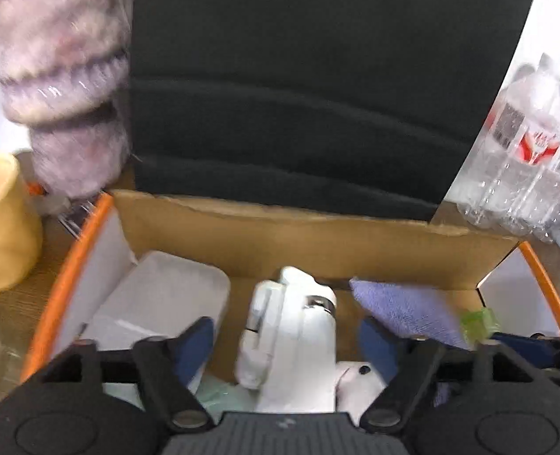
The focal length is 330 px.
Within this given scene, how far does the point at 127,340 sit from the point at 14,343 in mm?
117

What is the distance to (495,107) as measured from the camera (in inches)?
11.26

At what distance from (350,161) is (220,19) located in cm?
13.3

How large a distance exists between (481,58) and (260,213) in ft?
0.588

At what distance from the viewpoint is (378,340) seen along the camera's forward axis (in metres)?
0.114

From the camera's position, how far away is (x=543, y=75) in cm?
22.9

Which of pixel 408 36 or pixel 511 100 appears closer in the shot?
pixel 408 36

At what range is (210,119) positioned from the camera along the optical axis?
0.215m

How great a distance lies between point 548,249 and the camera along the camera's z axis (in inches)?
13.63

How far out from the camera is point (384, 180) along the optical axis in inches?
9.47

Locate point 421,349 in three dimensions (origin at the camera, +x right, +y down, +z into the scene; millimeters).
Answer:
(43, 37, 88)

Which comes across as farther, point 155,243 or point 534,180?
point 534,180

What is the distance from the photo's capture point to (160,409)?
6.0 cm

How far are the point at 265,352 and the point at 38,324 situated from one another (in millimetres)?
169

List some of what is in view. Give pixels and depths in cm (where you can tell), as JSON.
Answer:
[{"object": "black bag", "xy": [313, 77], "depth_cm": 19.2}, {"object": "clear plastic container", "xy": [158, 298]}, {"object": "furry vase", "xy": [61, 77], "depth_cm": 18.9}]

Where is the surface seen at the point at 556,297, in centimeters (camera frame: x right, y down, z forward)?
(21.0, 5.1, 18.1)

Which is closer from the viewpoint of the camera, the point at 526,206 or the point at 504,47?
the point at 504,47

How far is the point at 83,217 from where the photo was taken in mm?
262
